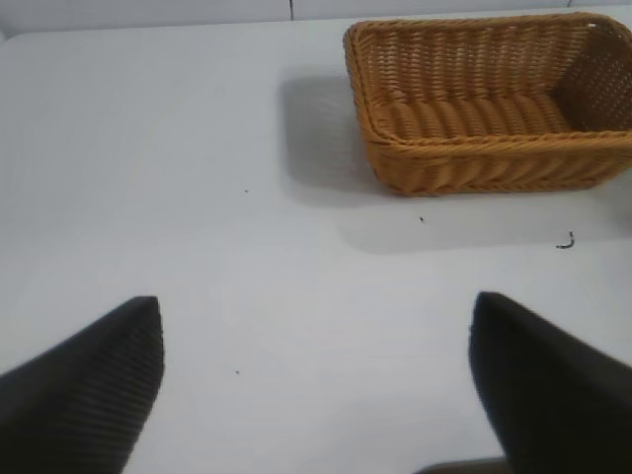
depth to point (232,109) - 50.5 centimetres
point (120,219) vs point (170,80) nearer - Point (120,219)
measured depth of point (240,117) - 49.8 centimetres
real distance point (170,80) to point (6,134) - 15.9 centimetres
